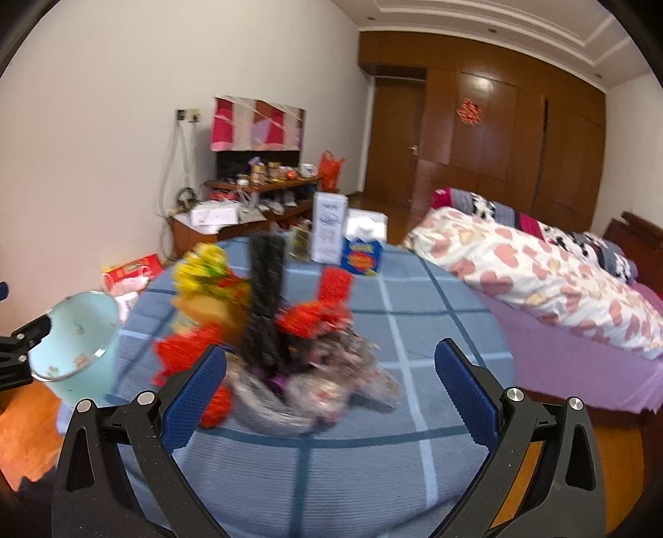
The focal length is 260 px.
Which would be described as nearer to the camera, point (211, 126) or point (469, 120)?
point (211, 126)

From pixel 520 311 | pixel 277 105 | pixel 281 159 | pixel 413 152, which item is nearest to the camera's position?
pixel 520 311

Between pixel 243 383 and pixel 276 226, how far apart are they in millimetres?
1578

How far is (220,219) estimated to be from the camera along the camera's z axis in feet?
3.905

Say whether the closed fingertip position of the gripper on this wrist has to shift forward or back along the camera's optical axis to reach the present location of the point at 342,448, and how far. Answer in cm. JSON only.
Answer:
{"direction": "forward", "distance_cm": 5.3}

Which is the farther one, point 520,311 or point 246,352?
point 520,311

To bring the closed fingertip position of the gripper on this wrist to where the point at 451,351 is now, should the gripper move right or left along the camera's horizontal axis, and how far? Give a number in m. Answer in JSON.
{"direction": "right", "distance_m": 0.050}

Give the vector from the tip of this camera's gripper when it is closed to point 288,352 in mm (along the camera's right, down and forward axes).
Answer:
(-39, 41, 105)

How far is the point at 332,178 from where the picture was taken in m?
2.089

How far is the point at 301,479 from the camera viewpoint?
0.151 metres

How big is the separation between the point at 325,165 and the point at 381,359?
2.100 meters

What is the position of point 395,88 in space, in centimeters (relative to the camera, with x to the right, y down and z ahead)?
(104.9, -286.8, 315.0)

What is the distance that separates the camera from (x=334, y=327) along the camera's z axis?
22.8cm

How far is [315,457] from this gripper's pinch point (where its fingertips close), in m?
0.125

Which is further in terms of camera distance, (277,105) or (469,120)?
(469,120)

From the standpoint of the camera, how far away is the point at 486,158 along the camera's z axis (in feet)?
8.284

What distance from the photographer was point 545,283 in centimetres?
62.3

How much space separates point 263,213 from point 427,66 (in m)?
3.036

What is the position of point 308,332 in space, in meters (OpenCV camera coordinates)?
(-0.015, 0.049, 0.204)

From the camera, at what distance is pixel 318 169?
82.37 inches

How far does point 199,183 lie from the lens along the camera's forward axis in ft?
4.907

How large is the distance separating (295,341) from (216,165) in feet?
5.075

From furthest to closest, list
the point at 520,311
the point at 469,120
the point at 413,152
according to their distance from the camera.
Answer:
the point at 413,152
the point at 469,120
the point at 520,311

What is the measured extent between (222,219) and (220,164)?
513mm

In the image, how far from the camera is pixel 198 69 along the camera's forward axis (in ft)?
3.601

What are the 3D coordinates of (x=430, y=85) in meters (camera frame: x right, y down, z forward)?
(1.338, -2.434, 2.498)

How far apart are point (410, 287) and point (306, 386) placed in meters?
0.295
